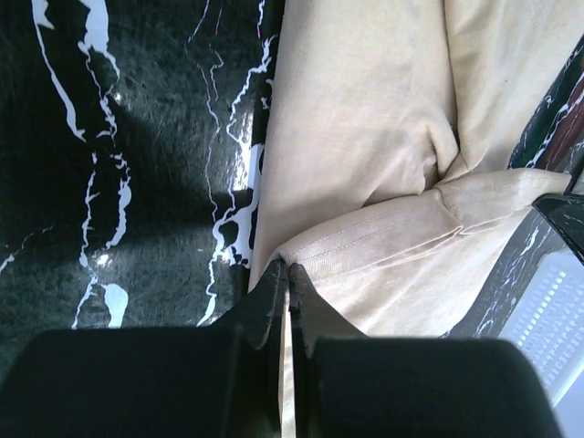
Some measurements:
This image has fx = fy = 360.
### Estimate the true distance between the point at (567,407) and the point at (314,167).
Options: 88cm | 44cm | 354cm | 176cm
88cm

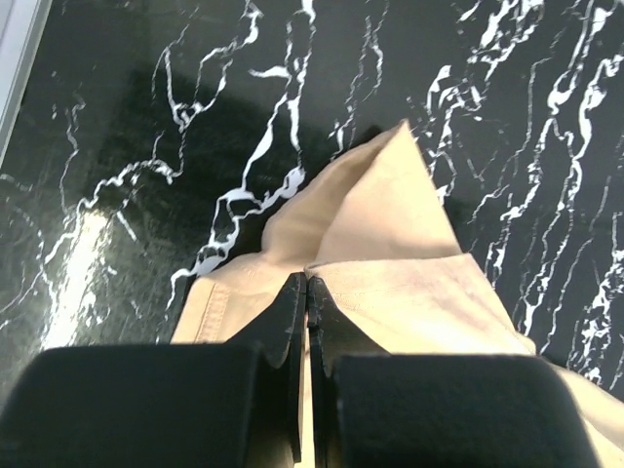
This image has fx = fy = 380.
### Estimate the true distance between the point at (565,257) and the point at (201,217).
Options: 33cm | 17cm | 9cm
33cm

